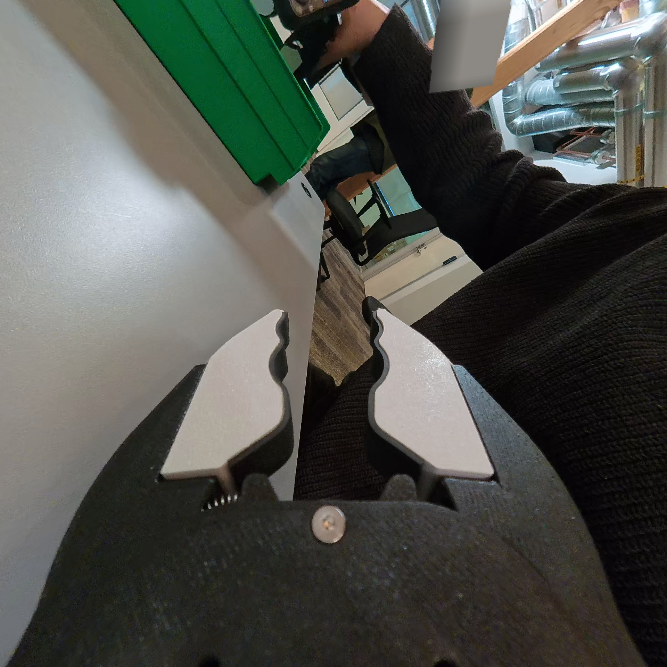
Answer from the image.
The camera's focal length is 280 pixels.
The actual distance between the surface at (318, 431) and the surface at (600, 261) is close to 30.4 centimetres.
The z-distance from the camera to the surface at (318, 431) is 29.0 centimetres.
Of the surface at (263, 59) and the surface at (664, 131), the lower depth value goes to the surface at (263, 59).
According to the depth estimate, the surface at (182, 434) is 7.0 centimetres from the camera.
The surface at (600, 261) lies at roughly 24.7 centimetres from the camera.
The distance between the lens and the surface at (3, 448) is 8.0 centimetres.
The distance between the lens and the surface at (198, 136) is 27.2 centimetres.
